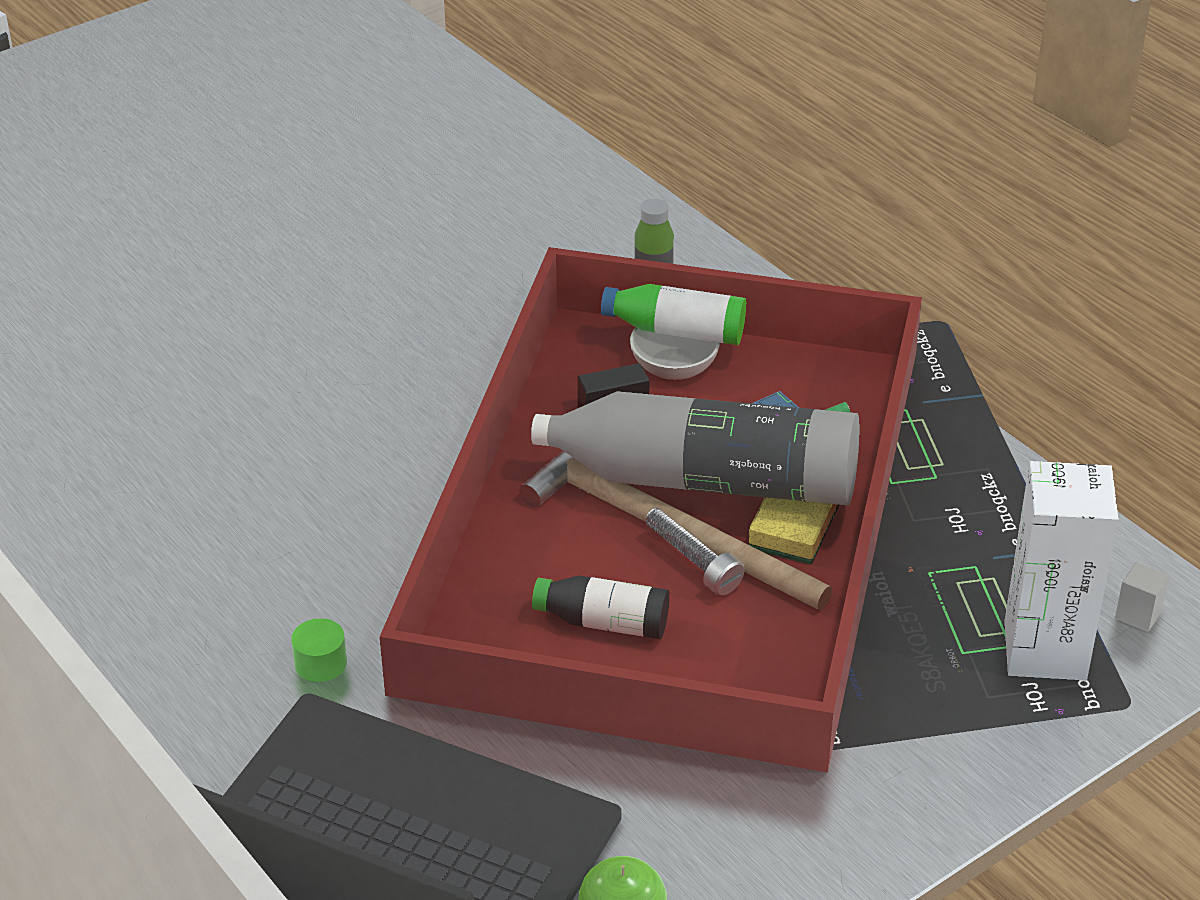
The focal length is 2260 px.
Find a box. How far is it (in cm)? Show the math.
Location: (1060, 569)
Endpoints: (1014, 563), (1106, 577)
Span in the image = √((1106 - 1014)² + (577 - 563)²) = 93 px
Actual span ≈ 8.0 cm
Distance = focal length × actual span / span in the image = 2260 × 8.0 / 93 = 194.4 cm
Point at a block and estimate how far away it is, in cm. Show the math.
Location: (1142, 597)
Endpoints: (1131, 624), (1152, 569)
Span in the image = √((1152 - 1131)² + (624 - 569)²) = 59 px
Actual span ≈ 5.5 cm
Distance = focal length × actual span / span in the image = 2260 × 5.5 / 59 = 210.7 cm
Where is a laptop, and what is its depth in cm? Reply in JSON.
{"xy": [405, 815], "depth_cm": 190.3}
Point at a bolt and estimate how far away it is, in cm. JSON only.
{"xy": [714, 566], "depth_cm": 209.1}
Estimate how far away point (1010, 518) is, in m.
2.201
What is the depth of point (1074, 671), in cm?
202.9
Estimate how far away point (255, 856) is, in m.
1.745
